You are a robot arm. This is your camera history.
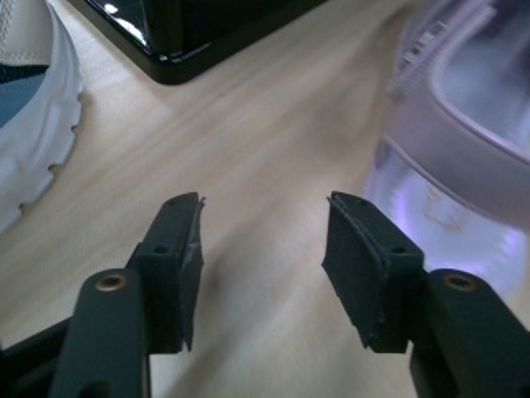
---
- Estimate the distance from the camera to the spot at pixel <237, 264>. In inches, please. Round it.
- 5 in
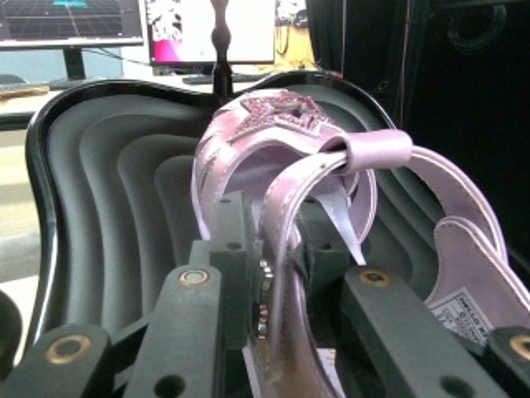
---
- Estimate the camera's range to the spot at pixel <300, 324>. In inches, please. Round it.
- 3 in
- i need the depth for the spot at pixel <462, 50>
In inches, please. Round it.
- 53 in
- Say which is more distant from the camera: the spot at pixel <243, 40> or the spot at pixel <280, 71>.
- The spot at pixel <243, 40>
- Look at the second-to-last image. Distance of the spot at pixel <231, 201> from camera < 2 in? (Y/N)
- N
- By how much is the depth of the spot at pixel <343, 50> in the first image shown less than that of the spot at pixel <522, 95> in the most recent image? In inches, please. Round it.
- 40 in
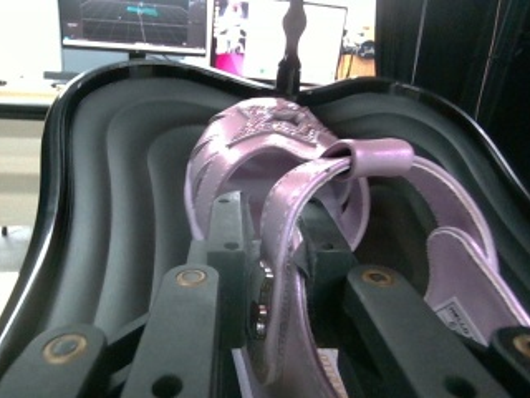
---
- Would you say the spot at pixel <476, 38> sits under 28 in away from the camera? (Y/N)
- N
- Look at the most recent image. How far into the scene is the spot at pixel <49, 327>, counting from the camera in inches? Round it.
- 5 in
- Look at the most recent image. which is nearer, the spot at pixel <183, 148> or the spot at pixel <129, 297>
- The spot at pixel <129, 297>
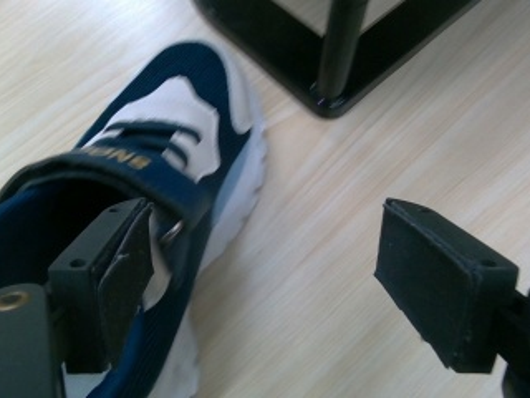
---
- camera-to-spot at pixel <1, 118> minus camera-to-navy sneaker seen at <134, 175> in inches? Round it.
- 5 in
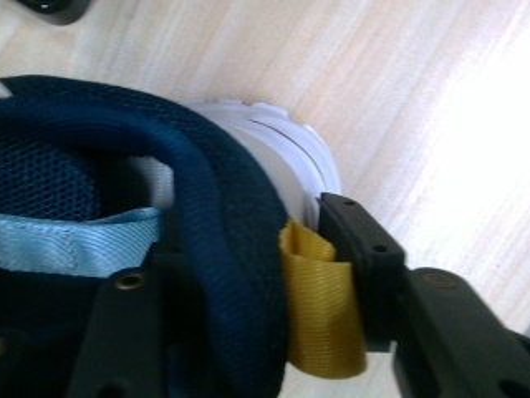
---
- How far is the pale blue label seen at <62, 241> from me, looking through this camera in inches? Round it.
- 3 in
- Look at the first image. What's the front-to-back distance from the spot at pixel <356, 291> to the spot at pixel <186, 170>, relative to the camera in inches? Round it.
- 2 in
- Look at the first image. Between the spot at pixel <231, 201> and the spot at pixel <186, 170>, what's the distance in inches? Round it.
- 1 in
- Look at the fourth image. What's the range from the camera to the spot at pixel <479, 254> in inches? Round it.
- 3 in
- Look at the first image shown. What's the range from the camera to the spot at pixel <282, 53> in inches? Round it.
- 7 in
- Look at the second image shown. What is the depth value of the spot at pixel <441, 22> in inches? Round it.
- 54 in
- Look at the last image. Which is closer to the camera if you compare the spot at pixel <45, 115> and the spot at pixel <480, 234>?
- The spot at pixel <45, 115>
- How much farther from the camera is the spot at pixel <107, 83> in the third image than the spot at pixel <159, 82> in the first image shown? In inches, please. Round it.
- 2 in
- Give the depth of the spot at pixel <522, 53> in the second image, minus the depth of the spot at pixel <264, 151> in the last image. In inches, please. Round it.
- 42 in
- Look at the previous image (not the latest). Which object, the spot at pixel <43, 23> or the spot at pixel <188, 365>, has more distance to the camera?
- The spot at pixel <43, 23>
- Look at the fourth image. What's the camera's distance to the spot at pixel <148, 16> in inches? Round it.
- 10 in
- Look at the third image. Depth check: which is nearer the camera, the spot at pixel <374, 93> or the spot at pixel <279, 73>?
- The spot at pixel <279, 73>
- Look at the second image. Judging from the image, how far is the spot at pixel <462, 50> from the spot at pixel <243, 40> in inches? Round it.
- 33 in
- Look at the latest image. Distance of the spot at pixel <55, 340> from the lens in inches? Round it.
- 2 in
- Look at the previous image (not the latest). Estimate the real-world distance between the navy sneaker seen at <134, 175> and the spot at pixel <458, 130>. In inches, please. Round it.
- 8 in
